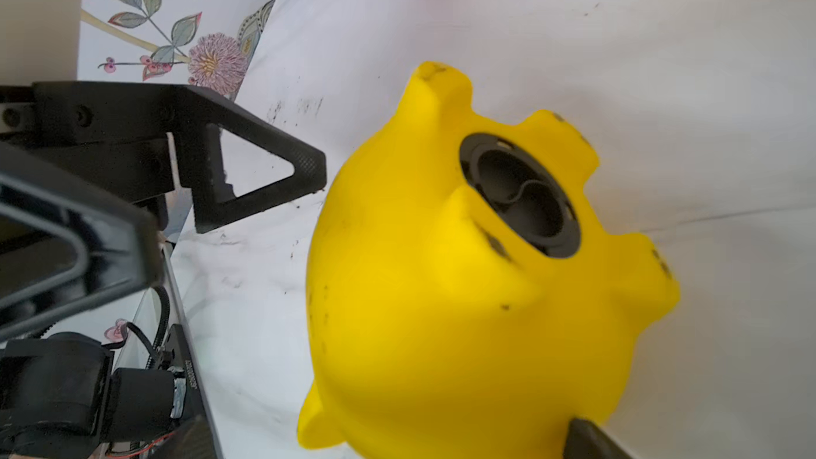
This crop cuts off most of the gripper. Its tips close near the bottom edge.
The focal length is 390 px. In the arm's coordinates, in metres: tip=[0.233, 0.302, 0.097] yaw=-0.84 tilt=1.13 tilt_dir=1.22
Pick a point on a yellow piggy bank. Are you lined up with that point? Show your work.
Yellow piggy bank: at (480, 303)
Going straight down, the gripper lands at: (416, 447)
Offset right in the picture ~ 0.032 m
Offset up in the picture ~ 0.027 m
Picture right, in the arm's axes = (cos(yaw), sin(yaw)) = (cos(-0.84), sin(-0.84)) = (0.667, -0.745)
Picture up, in the arm's axes = (-sin(yaw), cos(yaw)) = (0.745, 0.667)
Move = offset right * picture right + offset up * picture up = 0.032 * (0.667, -0.745) + 0.027 * (0.745, 0.667) = (0.041, -0.006) m
Target = tip + move = (0.233, 0.302) + (0.041, -0.006) = (0.274, 0.296) m
Distance to move = sqrt(0.041**2 + (-0.006)**2) = 0.041 m
Lined up (within 0.02 m)? 0.041 >= 0.02, so no
